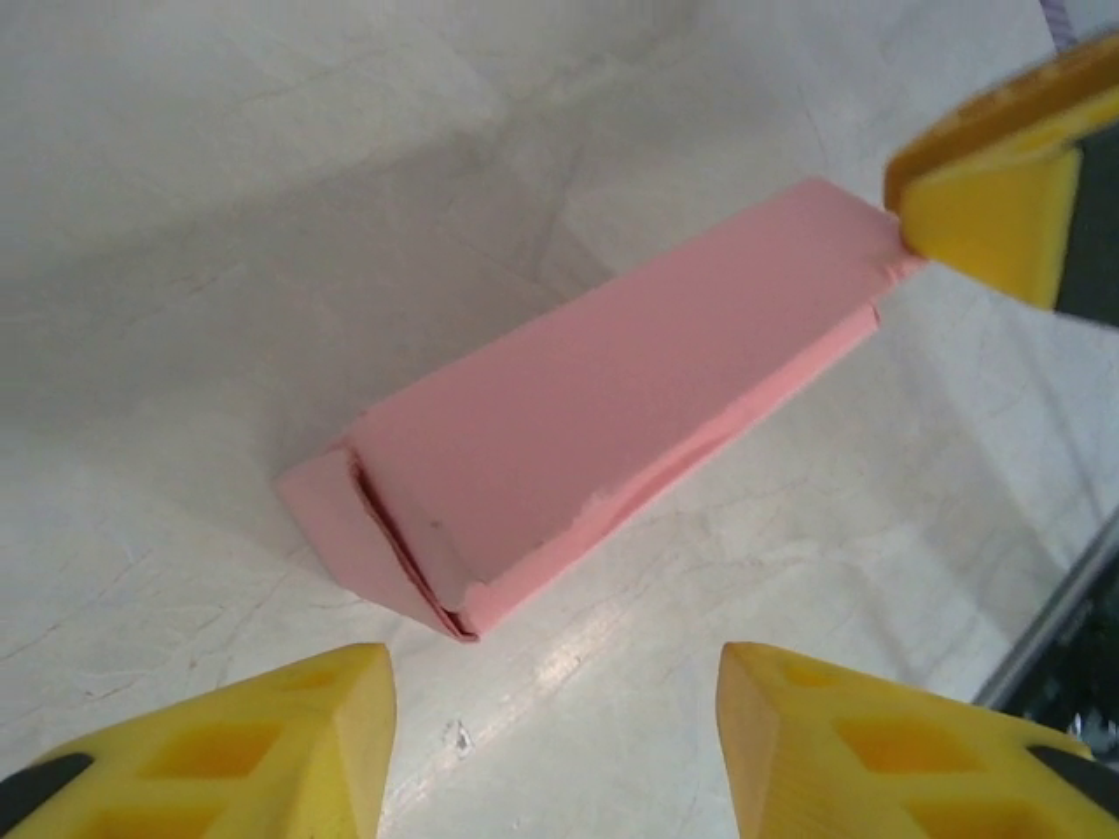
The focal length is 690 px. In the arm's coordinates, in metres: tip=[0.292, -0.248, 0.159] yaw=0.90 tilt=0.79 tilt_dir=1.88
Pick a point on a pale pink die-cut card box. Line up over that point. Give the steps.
Pale pink die-cut card box: pixel (476, 481)
Spot straight below the gripper: (331, 603)
Gap right in the image: about 0.001 m
Gap up in the image: about 0.029 m
Image right, in the arm's axes = (cos(yaw), sin(yaw)) = (cos(0.90), sin(0.90)) = (0.622, 0.783)
Image up, in the arm's axes = (-sin(yaw), cos(yaw)) = (-0.783, 0.622)
Move = gap right * image right + gap up * image up = 0.001 * (0.622, 0.783) + 0.029 * (-0.783, 0.622) = (-0.022, 0.019) m
Target = tip + move = (0.292, -0.248) + (-0.022, 0.019) = (0.270, -0.229) m
Length of the move = sqrt((-0.022)^2 + 0.019^2) = 0.029 m
Lined up already (within 0.02 m)? 0.029 >= 0.02, so no
